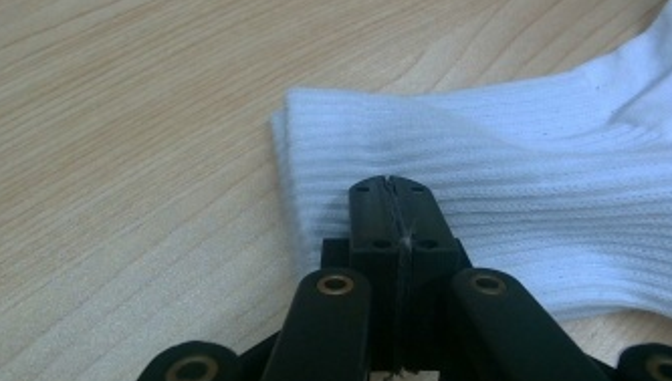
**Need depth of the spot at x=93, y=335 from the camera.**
10.9 cm.

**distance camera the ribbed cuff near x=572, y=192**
9.6 cm, roughly.

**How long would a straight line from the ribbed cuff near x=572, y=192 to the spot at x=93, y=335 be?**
About 11.9 cm apart.

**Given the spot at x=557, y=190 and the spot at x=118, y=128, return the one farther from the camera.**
The spot at x=118, y=128 lies farther out.

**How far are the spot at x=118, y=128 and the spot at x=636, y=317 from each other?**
That's roughly 14.7 cm.

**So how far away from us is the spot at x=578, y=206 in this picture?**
The camera is 9.6 cm from the spot at x=578, y=206.

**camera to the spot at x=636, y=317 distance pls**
That's 9.4 cm.

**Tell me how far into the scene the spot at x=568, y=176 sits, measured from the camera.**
I'd estimate 9.7 cm.

